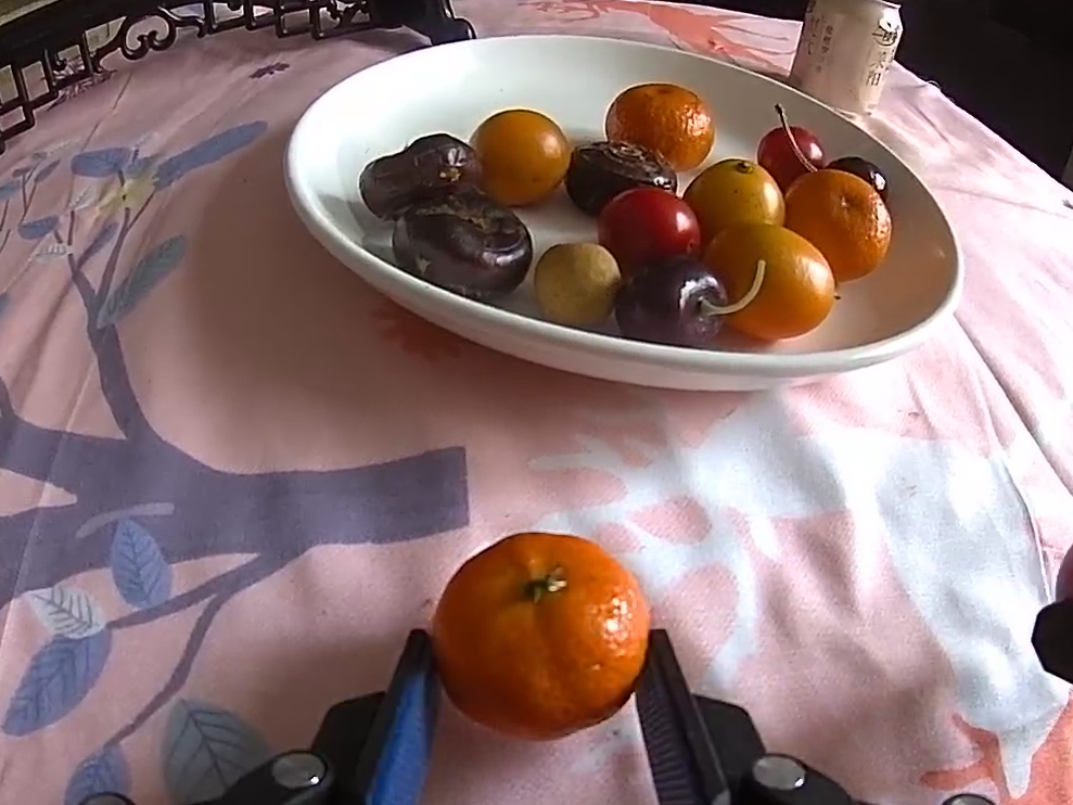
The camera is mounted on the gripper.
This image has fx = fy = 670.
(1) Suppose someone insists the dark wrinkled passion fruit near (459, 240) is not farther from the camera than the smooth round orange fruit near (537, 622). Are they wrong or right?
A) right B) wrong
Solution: B) wrong
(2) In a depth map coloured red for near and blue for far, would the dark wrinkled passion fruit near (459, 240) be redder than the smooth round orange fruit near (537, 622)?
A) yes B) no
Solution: B) no
